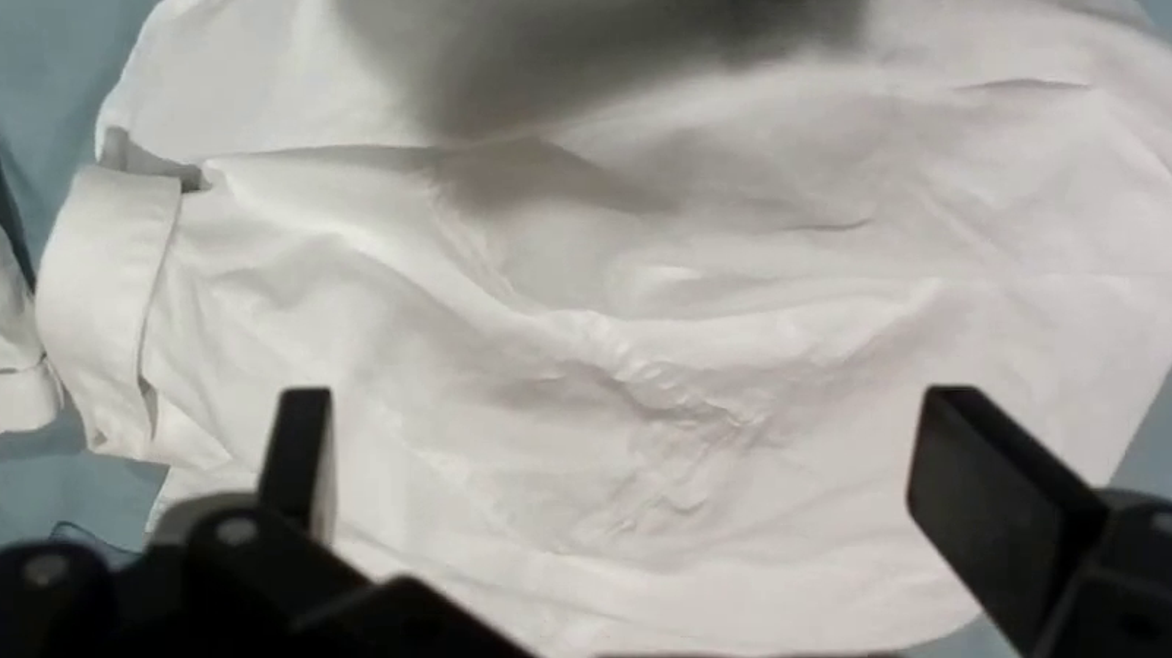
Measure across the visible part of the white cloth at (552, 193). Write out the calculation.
Real size ≈ 38.3 cm
Edge pixels: (130, 53), (1154, 395)
Size in the image = √((1154 - 130)² + (395 - 53)²) = 1080 px
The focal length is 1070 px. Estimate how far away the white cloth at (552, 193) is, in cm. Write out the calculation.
Depth = focal length × real size / size in the image = 1070 × 38.3 / 1080 = 37.9 cm
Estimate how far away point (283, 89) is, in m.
0.391
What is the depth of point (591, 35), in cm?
37.2
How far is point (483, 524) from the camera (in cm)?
39.3
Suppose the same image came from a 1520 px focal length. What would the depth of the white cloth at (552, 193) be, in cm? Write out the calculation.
Depth = focal length × real size / size in the image = 1520 × 38.3 / 1080 = 53.9 cm
